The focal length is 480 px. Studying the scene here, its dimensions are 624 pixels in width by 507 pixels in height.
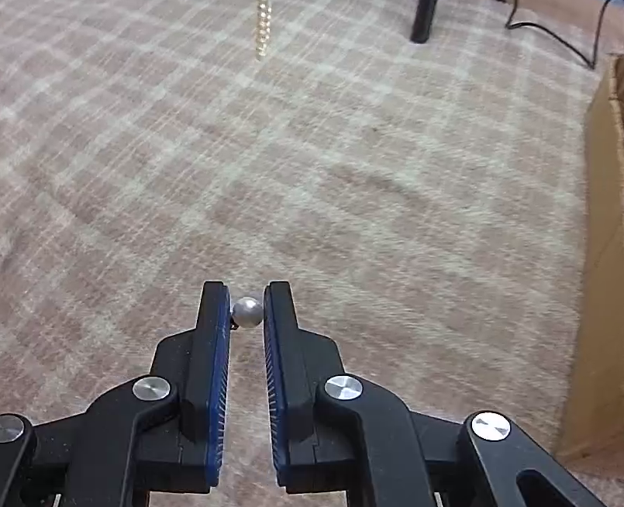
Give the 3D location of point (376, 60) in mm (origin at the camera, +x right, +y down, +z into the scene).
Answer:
(53, -147, 345)

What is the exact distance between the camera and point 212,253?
0.819 ft

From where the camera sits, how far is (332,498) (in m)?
0.186

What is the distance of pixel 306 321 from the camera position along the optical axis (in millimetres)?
231

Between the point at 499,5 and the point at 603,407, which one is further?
the point at 499,5

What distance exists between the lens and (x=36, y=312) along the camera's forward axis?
22.8cm

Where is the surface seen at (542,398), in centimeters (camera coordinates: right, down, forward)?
(11.3, 7.4, 20.8)

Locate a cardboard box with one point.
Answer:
(609, 280)

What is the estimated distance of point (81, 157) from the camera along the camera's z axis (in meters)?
0.285

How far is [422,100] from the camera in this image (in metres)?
0.318

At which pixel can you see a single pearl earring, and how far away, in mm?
[247,312], 123 mm

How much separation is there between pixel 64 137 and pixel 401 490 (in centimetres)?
32.0

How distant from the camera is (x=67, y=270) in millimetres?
241

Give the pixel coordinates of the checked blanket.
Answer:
(180, 137)

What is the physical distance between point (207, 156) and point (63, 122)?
0.118 m

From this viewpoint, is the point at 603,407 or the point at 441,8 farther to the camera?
the point at 441,8

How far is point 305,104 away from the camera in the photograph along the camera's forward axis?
0.315m

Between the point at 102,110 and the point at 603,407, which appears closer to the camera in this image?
the point at 603,407

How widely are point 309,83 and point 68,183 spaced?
0.181m

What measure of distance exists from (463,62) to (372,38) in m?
0.078
